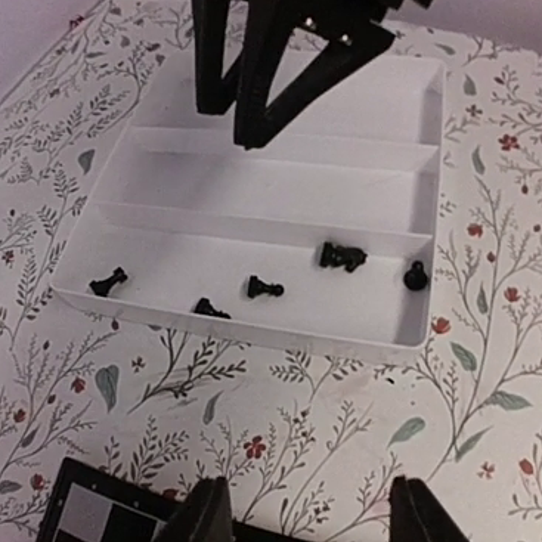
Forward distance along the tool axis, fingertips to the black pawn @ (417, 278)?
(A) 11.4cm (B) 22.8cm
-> B
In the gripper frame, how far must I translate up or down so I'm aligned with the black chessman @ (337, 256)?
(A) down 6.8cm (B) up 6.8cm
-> A
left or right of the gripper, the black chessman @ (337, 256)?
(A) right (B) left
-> A
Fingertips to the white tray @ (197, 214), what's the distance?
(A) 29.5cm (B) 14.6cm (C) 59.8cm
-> A
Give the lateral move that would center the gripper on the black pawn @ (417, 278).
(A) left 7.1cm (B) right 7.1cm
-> B
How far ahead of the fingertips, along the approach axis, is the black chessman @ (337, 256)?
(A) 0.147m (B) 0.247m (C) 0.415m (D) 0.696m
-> B
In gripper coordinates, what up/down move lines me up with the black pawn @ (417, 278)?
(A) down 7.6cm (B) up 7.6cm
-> A
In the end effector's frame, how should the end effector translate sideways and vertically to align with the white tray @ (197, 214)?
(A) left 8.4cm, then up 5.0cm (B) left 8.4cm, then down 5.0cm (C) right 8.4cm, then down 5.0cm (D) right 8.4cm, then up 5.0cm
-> B
